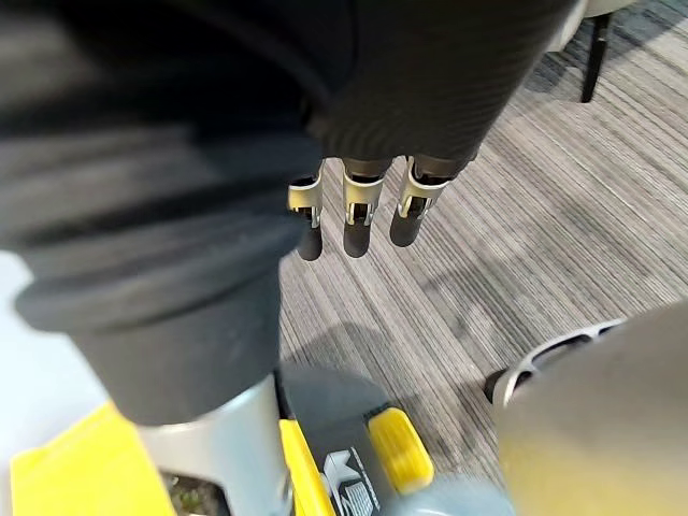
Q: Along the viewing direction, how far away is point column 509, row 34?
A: 5.2 centimeters.
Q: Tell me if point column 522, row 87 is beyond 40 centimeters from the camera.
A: yes
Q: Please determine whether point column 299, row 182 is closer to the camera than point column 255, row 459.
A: no
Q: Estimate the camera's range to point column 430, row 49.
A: Looks like 5.3 centimeters.
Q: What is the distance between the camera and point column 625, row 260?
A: Around 49.0 centimeters.
